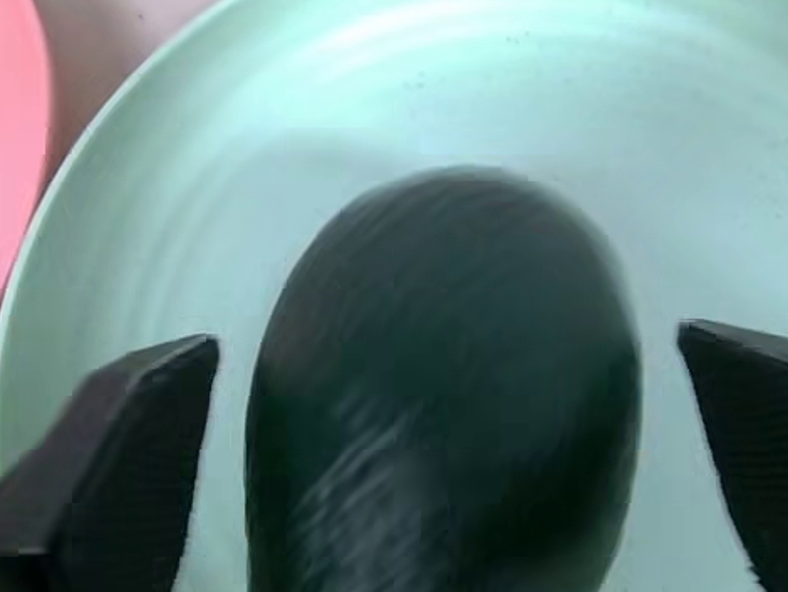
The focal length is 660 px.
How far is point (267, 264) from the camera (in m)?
0.147
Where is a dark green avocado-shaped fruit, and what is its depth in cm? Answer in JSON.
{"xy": [445, 435], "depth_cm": 7.5}
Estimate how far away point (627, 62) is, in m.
0.156
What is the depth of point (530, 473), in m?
0.076
